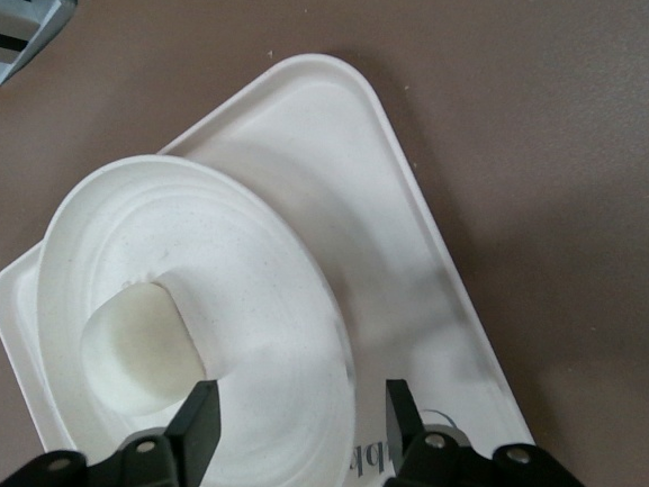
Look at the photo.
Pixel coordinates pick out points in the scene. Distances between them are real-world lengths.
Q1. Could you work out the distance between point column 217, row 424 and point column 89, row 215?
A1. 0.137 metres

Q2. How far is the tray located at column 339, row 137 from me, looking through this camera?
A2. 0.181 metres

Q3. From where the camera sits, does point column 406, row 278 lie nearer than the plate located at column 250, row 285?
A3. Yes

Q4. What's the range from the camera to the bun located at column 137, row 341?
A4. 0.201 metres

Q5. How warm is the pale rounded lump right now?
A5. Can't tell from the photo.

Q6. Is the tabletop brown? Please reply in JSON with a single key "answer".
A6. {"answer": "yes"}

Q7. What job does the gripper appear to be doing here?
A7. It seems to be reaching to pick up or having just put down a pale, rounded item on a round plate.

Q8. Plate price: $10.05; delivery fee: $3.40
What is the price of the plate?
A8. The plate's price is $10.05.

